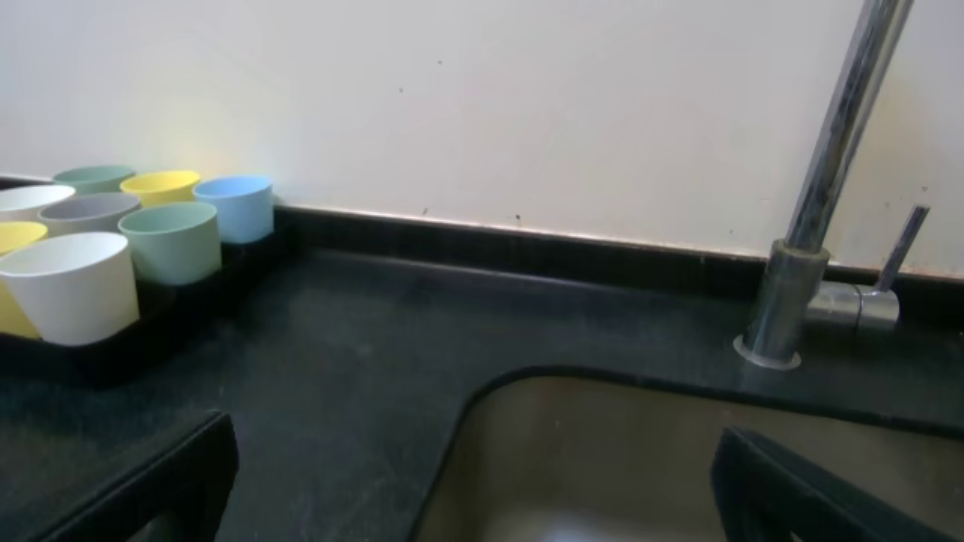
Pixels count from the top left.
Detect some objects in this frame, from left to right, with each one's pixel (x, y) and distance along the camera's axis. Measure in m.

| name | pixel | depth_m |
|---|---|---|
| white cup | [74, 289] | 0.340 |
| green cup | [91, 179] | 0.554 |
| gray cup | [95, 213] | 0.471 |
| yellow cup | [158, 188] | 0.543 |
| black tray | [170, 316] | 0.389 |
| green cup | [178, 244] | 0.404 |
| blue cup | [243, 204] | 0.486 |
| sink | [533, 458] | 0.346 |
| metal faucet | [791, 288] | 0.354 |

